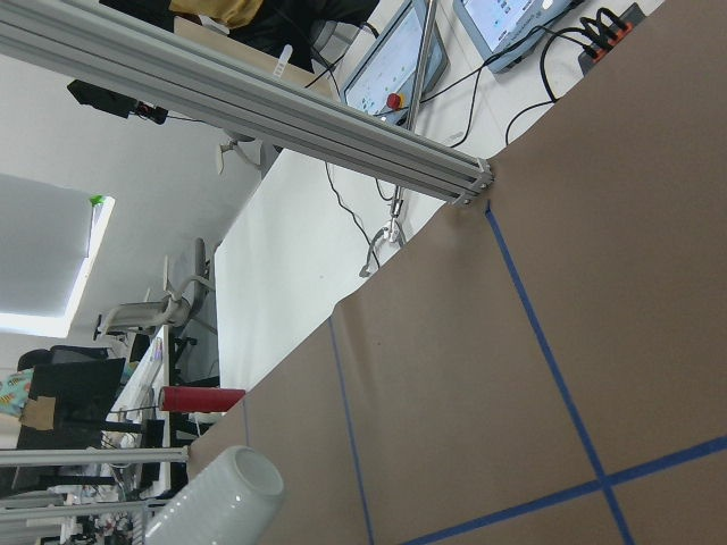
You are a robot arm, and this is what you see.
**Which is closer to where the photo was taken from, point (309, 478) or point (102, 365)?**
point (309, 478)

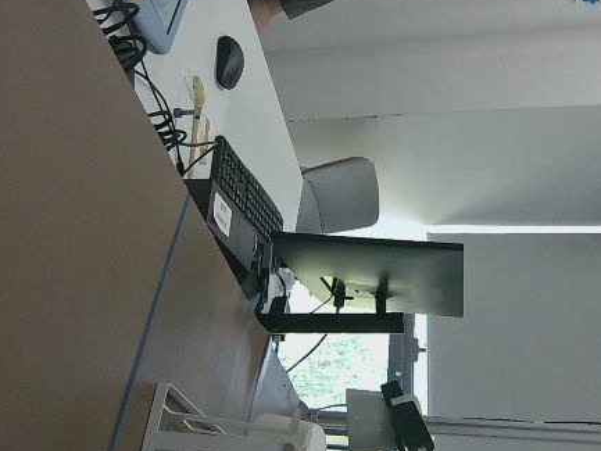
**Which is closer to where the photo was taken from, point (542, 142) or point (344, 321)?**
point (344, 321)

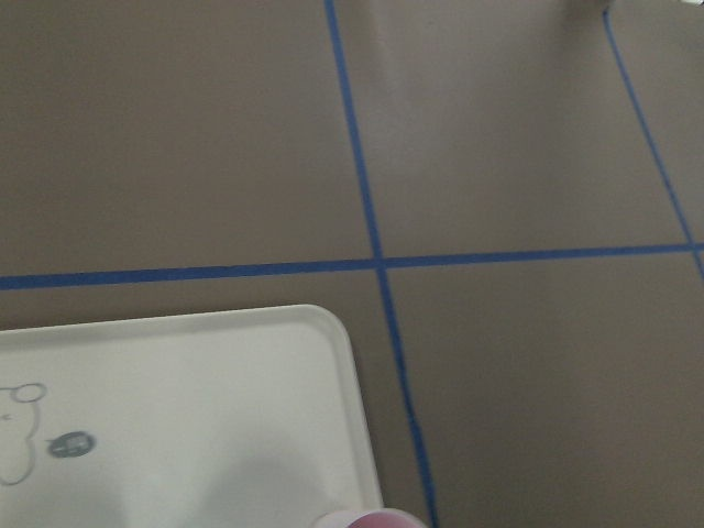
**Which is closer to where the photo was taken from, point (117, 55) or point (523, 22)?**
point (117, 55)

